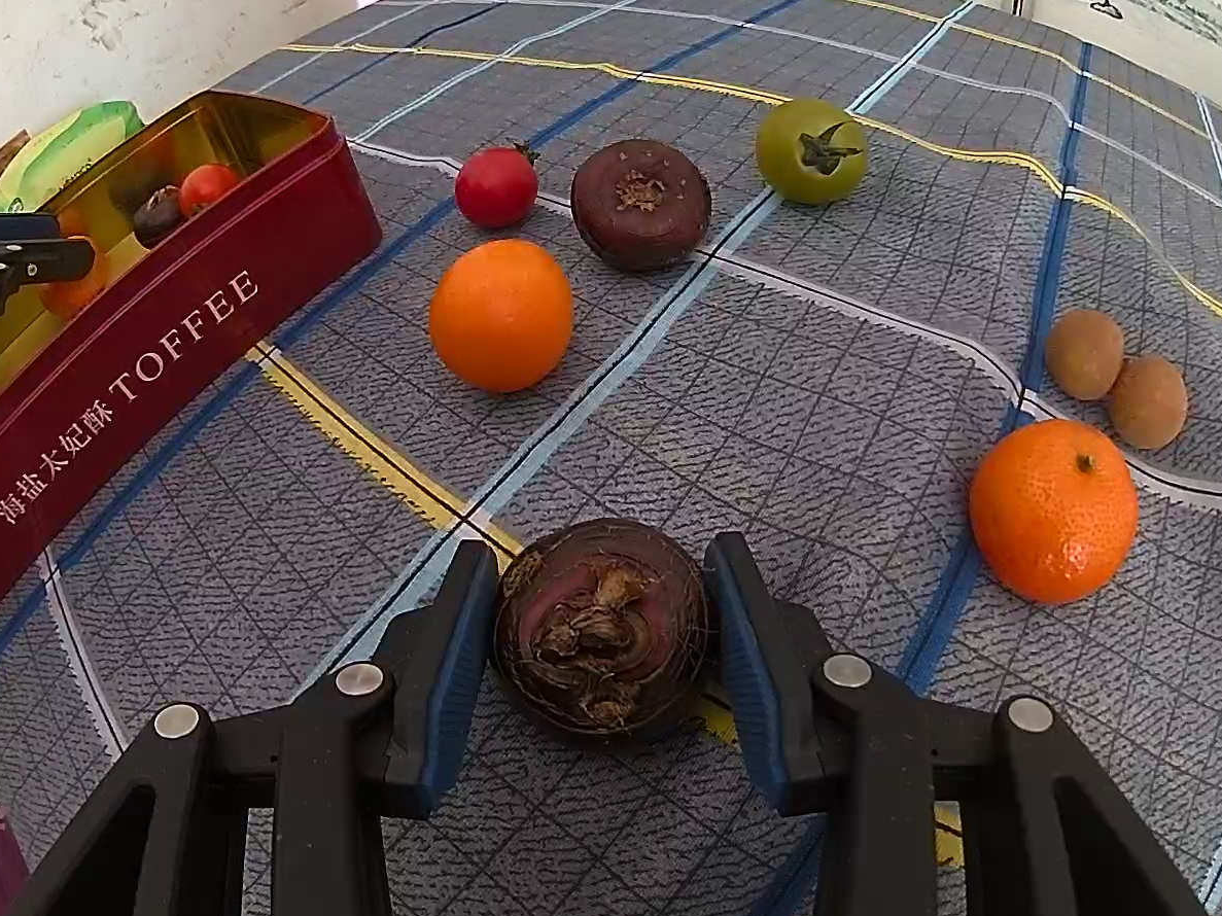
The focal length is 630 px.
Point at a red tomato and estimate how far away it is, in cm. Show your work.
Pixel: (497, 185)
Edge pixels: (455, 197), (535, 177)
Size in the image = √((535 - 455)² + (197 - 177)²) = 82 px
Real size ≈ 2.8 cm
Depth = focal length × real size / size in the image = 630 × 2.8 / 82 = 21.5 cm
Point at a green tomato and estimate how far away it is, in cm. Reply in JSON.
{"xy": [811, 148], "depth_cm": 18.1}
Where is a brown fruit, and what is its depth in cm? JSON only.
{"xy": [1086, 343], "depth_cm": 12.8}
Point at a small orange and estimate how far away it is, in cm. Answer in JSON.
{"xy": [1052, 496], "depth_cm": 9.6}
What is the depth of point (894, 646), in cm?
10.8
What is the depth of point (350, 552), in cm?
14.1
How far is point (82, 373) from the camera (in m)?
0.146
